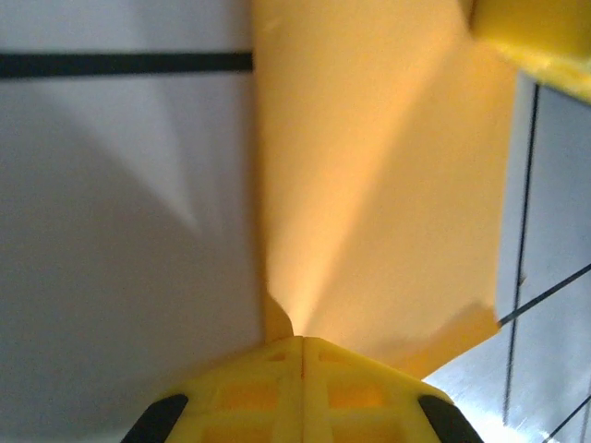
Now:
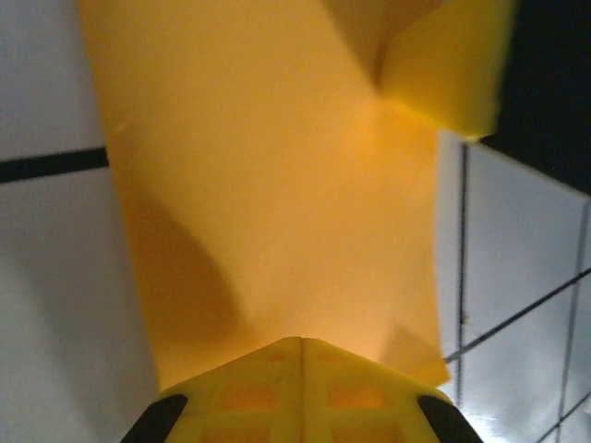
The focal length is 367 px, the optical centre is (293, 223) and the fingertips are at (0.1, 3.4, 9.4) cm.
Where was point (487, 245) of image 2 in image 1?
[547, 205]
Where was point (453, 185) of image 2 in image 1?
[523, 137]
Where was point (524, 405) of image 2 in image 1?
[561, 377]
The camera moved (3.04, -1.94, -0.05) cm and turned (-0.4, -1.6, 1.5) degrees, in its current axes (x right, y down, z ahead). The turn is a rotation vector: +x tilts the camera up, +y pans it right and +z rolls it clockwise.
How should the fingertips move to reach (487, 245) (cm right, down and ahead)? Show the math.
In image 1: (547, 205)
Lens distortion: small
Corrected for the turn = (547, 205) rotated by (0.4, 1.6, -1.5) degrees = (562, 195)
Parallax in x = 562 − 487 = 75 px
Pixels from centre = 562 − 293 = 269 px
Depth = (focal length × move right − pixels from centre × move ahead) ÷ parallax = (367 × 3.04 − 269 × (-0.05)) ÷ 75 = (1115.68 − (-13.45)) ÷ 75 = 1129.13 ÷ 75 = 15.1 cm
Right of the camera = (x − centre x) × depth ÷ focal length = (487 − 293) × 15.1 ÷ 367 = 8.0 cm
Down from the camera = (y − centre y) × depth ÷ focal length = (245 − 223) × 15.1 ÷ 367 = 0.9 cm
Offset = (right, down, depth) − fingertips = (8.0, 0.9, 15.1) − (0.1, 3.4, 9.4) = (7.9, -2.5, 5.7) cm
Is that point where the fingertips would close? no
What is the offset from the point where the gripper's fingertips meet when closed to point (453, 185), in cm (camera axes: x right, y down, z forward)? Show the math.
In image 1: (523, 137)
Lens distortion: small
Corrected for the turn = (523, 137) rotated by (0.4, 1.6, -1.5) degrees = (536, 126)
Parallax in x = 536 − 453 = 83 px
Pixels from centre = 536 − 293 = 243 px
Depth = (focal length × move right − pixels from centre × move ahead) ÷ parallax = (367 × 3.04 − 243 × (-0.05)) ÷ 83 = (1115.68 − (-12.15)) ÷ 83 = 1127.83 ÷ 83 = 13.6 cm
Right of the camera = (x − centre x) × depth ÷ focal length = (453 − 293) × 13.6 ÷ 367 = 5.9 cm
Down from the camera = (y − centre y) × depth ÷ focal length = (185 − 223) × 13.6 ÷ 367 = -1.4 cm
Offset = (right, down, depth) − fingertips = (5.9, -1.4, 13.6) − (0.1, 3.4, 9.4) = (5.8, -4.8, 4.2) cm
Is that point where the fingertips would close? no
